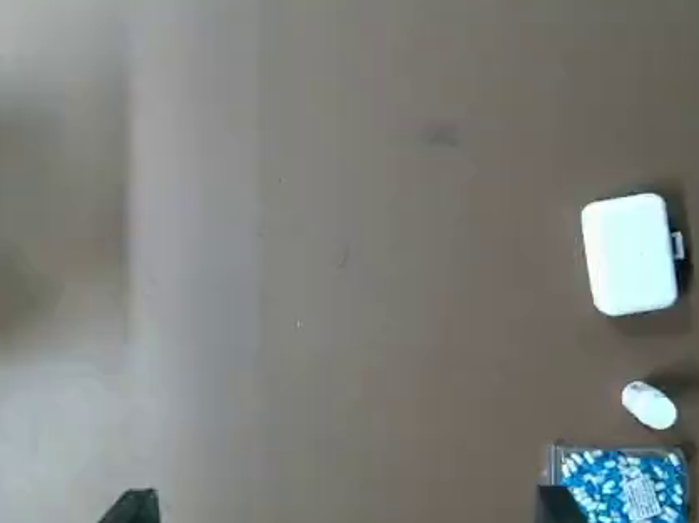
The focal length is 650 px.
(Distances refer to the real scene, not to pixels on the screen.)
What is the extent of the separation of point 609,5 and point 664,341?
1.085ft

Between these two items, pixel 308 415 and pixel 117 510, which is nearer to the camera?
pixel 117 510

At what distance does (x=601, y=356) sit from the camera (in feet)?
2.043

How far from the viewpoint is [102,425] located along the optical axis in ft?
2.170

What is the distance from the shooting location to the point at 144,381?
2.151ft

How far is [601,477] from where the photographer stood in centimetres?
62.1

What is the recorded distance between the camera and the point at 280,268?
0.640 metres

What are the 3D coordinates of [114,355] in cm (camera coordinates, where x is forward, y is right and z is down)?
(65.6, -23.3, 9.3)

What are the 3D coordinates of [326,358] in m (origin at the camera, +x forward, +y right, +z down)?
(0.641, -0.021, 0.096)

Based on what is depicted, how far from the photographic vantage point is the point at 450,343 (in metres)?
0.632

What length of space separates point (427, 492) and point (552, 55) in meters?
0.446

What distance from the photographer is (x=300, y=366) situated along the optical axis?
2.112ft

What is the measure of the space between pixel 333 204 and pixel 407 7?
202mm

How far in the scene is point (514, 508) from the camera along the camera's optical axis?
2.086 feet

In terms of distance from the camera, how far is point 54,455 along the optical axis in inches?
26.25

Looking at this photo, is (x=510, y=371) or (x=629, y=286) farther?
(x=510, y=371)

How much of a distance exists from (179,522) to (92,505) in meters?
0.090

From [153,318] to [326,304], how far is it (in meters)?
0.173

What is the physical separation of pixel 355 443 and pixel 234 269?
210mm

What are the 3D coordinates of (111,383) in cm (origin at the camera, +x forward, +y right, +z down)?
(65.8, -23.7, 12.2)

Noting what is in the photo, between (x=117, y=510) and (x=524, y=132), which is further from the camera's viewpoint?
(x=524, y=132)

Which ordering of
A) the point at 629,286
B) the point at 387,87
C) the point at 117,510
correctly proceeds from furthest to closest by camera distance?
the point at 387,87 → the point at 629,286 → the point at 117,510

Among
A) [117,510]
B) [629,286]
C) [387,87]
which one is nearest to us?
[117,510]
